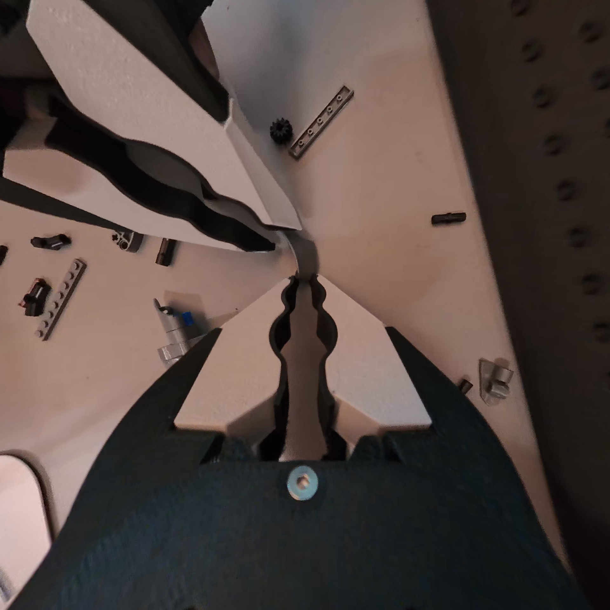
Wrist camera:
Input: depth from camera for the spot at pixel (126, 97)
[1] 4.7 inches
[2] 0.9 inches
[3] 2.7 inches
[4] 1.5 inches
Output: [3]
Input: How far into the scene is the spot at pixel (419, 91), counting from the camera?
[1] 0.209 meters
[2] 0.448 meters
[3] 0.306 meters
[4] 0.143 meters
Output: [4]
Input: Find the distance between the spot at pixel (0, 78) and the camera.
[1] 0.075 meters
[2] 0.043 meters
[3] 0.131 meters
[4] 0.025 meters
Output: [1]
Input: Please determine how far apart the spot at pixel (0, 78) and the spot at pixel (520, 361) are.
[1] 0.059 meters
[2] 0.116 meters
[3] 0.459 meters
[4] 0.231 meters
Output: [4]
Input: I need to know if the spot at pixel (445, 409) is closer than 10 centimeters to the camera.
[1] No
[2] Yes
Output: [2]
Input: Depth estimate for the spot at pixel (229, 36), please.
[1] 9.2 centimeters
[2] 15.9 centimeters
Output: [2]
